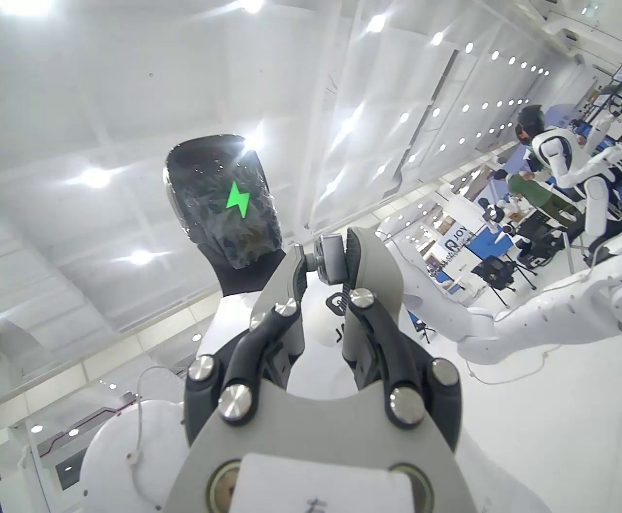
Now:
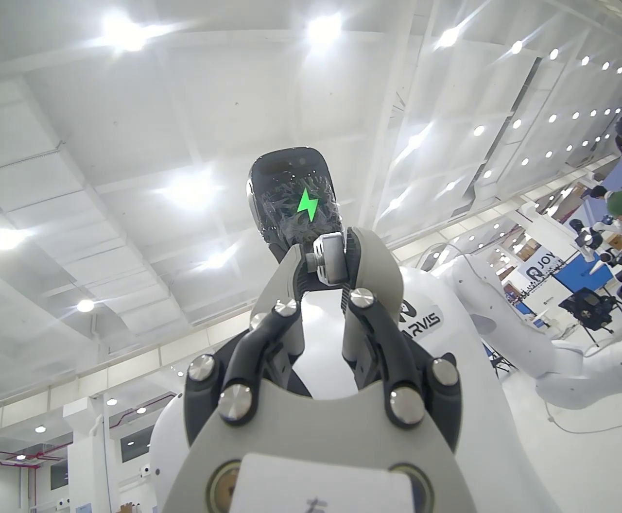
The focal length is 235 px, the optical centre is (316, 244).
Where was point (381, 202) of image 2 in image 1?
[318, 186]
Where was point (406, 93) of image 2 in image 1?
[337, 76]
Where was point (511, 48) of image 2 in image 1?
[432, 39]
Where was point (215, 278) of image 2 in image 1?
[143, 275]
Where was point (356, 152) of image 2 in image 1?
[292, 135]
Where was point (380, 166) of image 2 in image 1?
[316, 150]
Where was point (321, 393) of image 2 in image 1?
hidden
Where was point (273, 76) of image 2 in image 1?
[196, 46]
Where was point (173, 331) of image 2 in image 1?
[99, 340]
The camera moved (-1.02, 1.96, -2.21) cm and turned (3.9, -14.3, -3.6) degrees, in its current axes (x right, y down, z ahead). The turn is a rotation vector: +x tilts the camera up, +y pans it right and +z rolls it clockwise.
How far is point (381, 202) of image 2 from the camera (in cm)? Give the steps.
Match in image 1: (318, 186)
Lens distortion: small
Corrected for the turn = (318, 186) rotated by (-3.9, 14.3, 3.6) degrees = (381, 203)
Parallax in y = 203 − 202 = 1 px, too small to triangulate
Depth ≈ 516.4 cm
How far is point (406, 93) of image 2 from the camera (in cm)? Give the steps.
Match in image 1: (337, 76)
Lens distortion: small
Corrected for the turn = (337, 76) rotated by (-3.9, 14.3, 3.6) degrees = (407, 94)
Parallax in x = 407 − 406 = 1 px, too small to triangulate
Depth ≈ 376.0 cm
